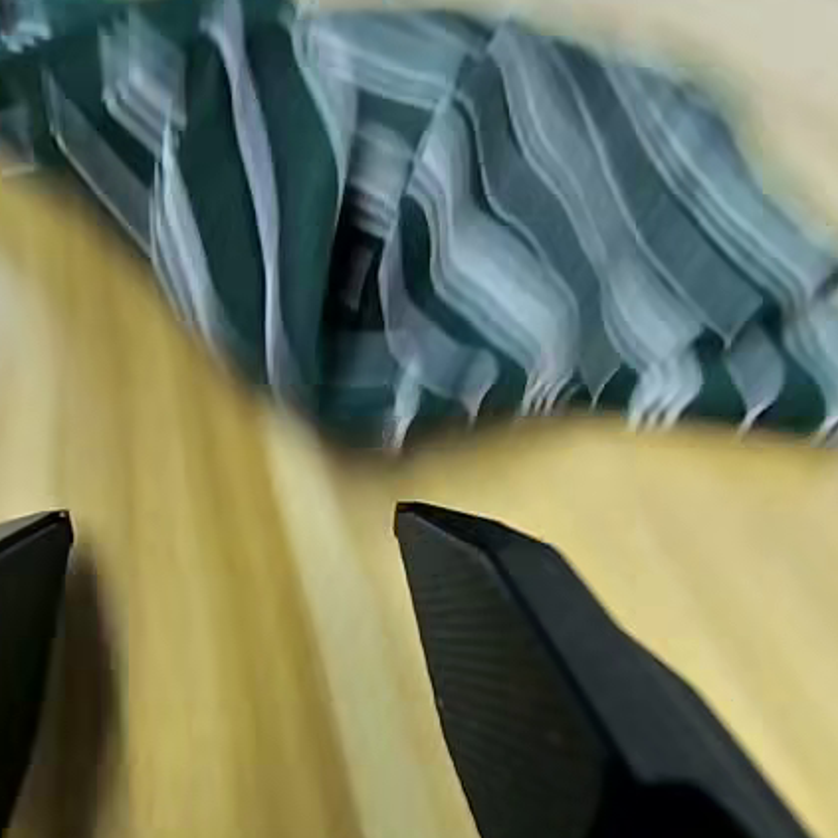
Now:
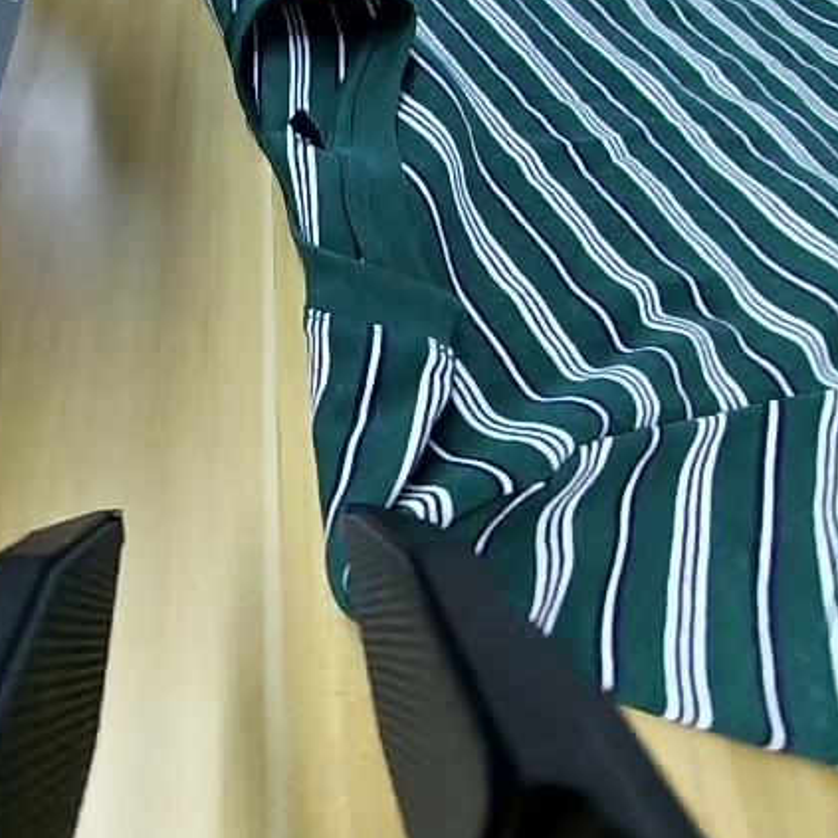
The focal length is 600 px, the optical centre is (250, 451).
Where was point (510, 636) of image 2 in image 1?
on the gripper
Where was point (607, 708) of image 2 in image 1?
on the gripper
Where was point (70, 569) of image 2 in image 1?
on the gripper
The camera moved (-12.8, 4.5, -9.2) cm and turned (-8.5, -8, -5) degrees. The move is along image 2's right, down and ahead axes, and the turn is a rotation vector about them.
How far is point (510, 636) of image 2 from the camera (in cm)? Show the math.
Same point in image 1: it moves with the camera, so can't triangulate
Depth by eye ≈ 6.2 cm
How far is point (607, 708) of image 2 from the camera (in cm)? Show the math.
Same point in image 1: it moves with the camera, so can't triangulate
Depth by eye ≈ 5.7 cm
